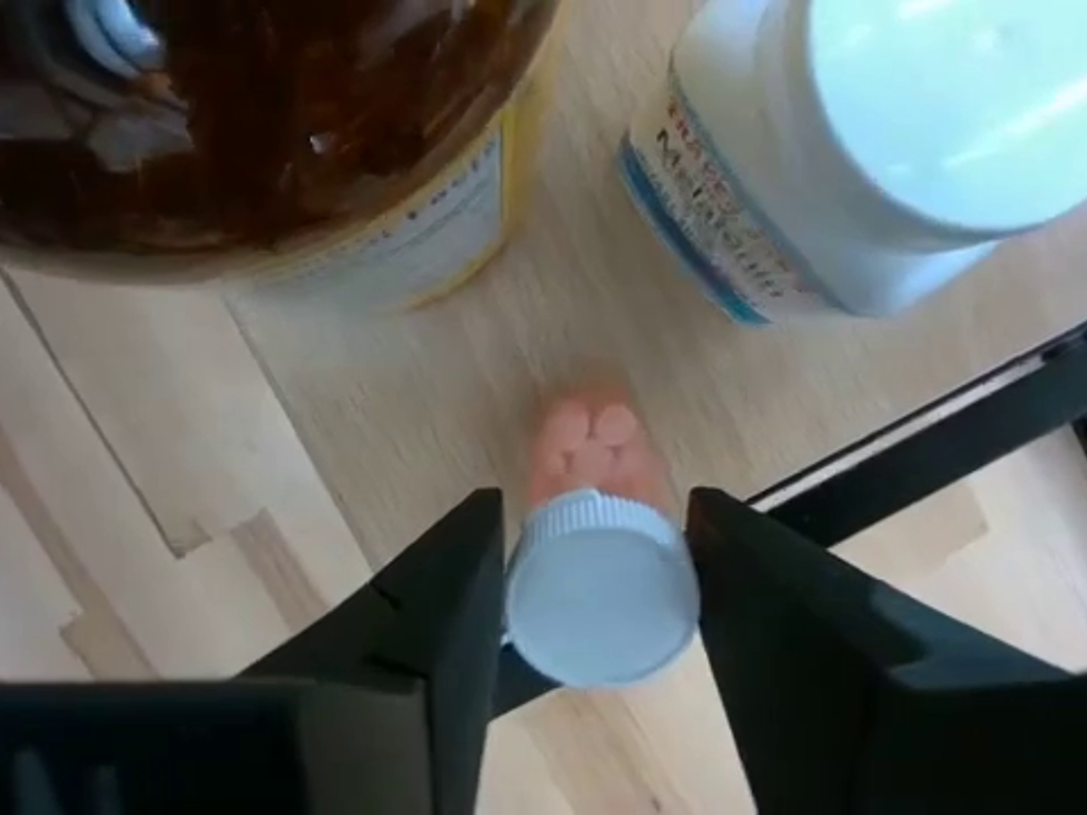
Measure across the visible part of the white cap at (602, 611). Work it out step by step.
True size ≈ 2.6 cm
Edge pixels: (602, 494), (602, 684)
Size in pixels = 684 - 494 = 190 px
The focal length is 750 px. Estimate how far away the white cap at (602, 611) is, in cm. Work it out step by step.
Distance = focal length × true size / size in pixels = 750 × 2.6 / 190 = 10.3 cm
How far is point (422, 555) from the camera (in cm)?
8.1
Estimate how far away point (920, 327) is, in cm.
16.2
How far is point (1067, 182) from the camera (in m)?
0.08
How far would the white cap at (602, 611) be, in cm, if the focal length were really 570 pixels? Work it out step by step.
Distance = focal length × true size / size in pixels = 570 × 2.6 / 190 = 7.8 cm
